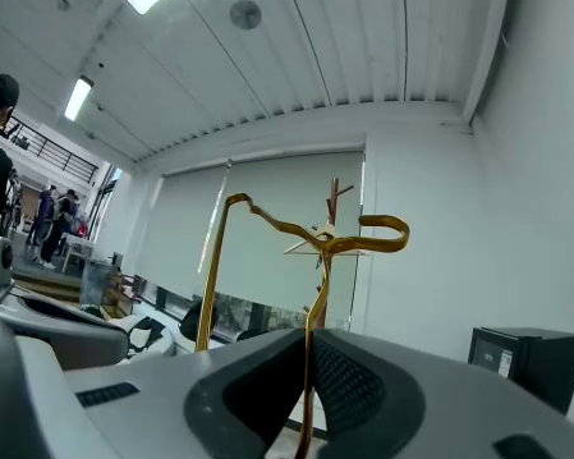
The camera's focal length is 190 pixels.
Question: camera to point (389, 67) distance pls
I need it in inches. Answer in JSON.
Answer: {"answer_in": 46.2}

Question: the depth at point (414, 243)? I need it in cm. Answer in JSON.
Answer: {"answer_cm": 114.6}

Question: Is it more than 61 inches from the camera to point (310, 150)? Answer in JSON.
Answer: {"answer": true}

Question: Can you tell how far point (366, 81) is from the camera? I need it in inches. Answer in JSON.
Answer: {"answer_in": 54.2}

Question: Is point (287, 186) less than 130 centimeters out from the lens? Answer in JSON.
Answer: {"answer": false}

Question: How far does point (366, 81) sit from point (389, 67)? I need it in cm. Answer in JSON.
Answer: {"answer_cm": 24.2}

